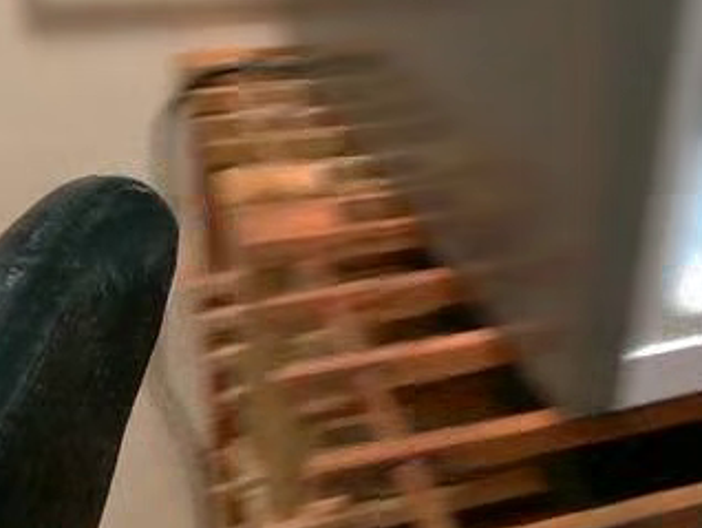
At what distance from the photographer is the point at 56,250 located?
0.254 ft

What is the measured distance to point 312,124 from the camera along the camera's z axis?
527 millimetres

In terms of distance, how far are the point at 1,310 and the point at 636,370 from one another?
0.737 feet

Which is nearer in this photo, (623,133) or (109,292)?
(109,292)

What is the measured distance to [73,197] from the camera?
86mm

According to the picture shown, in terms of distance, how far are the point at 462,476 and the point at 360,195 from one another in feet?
0.561

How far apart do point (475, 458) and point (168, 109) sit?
0.437 metres

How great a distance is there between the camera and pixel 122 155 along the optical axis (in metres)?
0.673

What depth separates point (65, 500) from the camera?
0.075 meters

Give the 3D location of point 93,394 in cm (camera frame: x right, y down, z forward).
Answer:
(-2.2, 1.1, 7.8)

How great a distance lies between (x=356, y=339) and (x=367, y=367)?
0.120 ft

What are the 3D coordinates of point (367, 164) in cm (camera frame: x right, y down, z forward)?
(0.9, -5.2, 45.8)

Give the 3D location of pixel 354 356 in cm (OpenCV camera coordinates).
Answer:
(0.1, 3.5, 35.2)

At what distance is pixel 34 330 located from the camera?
0.069 metres

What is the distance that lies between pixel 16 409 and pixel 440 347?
27.7 centimetres

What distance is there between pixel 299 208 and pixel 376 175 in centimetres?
4.2

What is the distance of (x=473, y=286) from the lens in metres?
0.348

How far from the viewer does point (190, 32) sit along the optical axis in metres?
0.640

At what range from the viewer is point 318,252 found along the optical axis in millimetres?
421
